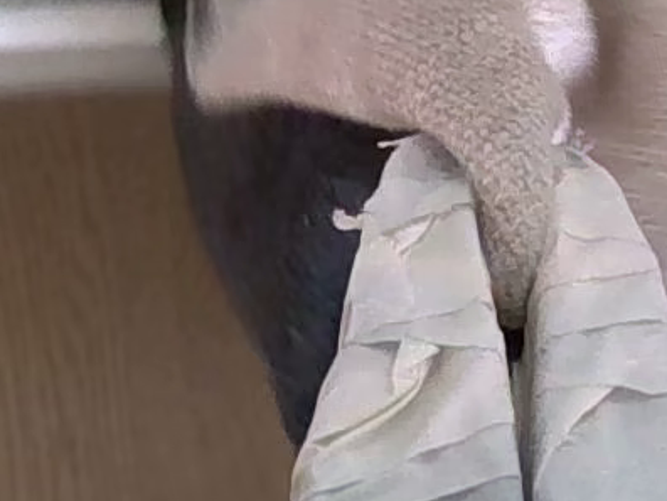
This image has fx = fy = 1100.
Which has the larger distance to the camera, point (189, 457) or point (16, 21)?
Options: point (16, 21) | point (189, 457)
point (189, 457)
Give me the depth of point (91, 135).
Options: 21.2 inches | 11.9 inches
21.2 inches
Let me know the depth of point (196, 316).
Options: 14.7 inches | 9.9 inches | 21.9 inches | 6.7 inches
21.9 inches
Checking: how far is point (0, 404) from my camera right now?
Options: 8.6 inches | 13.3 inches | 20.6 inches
20.6 inches
